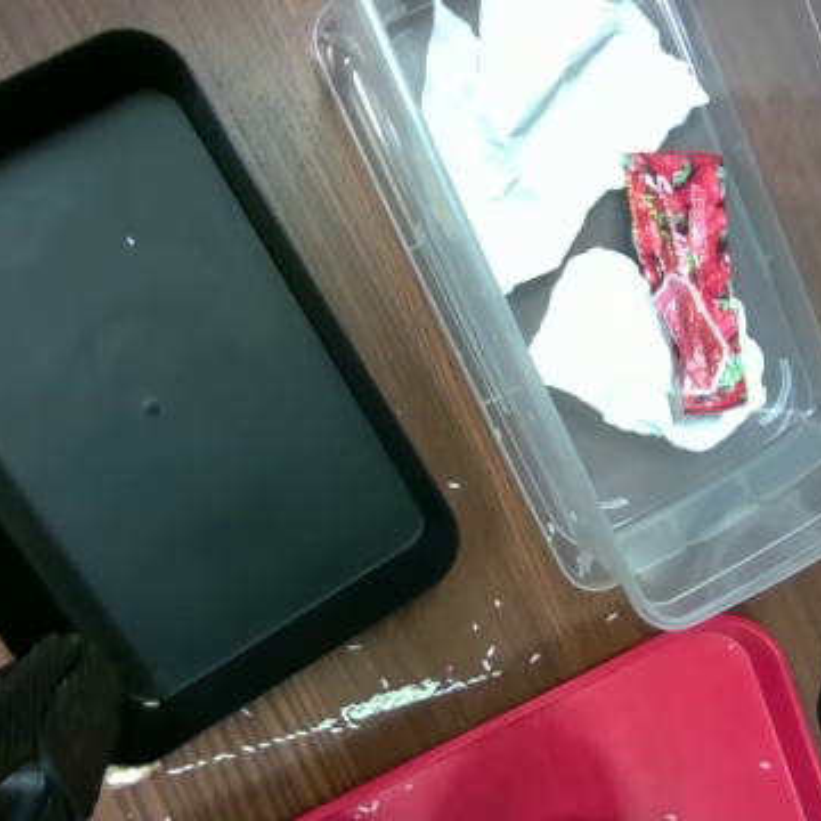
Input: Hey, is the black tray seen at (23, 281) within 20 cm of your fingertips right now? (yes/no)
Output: No.
